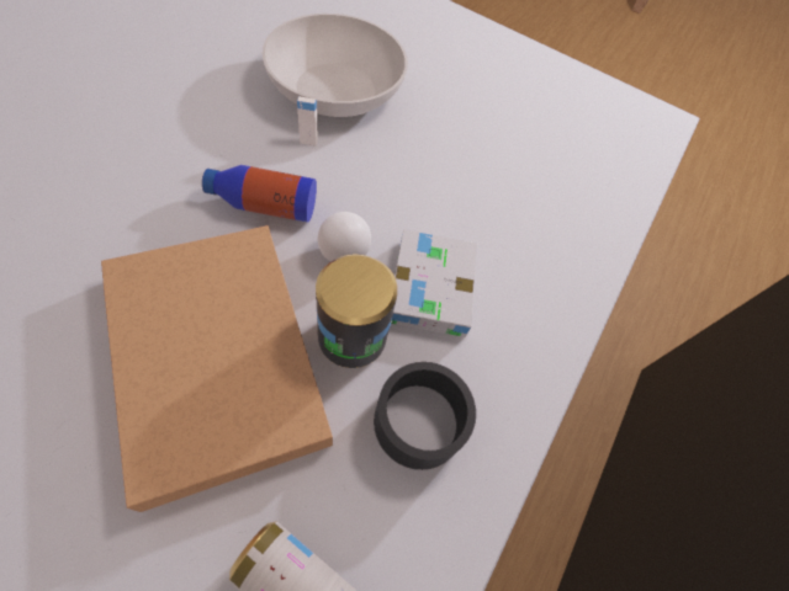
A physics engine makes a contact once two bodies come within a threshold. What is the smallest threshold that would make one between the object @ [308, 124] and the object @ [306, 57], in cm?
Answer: 1.5 cm
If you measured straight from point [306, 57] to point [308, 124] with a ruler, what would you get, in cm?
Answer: 17.9 cm
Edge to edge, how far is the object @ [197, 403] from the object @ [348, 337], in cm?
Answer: 1.7 cm
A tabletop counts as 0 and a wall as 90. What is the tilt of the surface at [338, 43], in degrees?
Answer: 47°
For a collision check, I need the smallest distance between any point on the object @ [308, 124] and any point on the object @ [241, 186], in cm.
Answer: 9.2 cm
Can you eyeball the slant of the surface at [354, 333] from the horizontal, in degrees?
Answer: 90°
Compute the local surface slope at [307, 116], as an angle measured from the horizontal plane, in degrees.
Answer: 90°
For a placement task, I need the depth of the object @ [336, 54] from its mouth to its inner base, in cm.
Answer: 5.4 cm
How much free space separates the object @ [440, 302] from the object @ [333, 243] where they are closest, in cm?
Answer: 3.4 cm
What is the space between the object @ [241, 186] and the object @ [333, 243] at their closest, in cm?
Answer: 2.5 cm
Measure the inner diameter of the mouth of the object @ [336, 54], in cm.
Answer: 19.6 cm
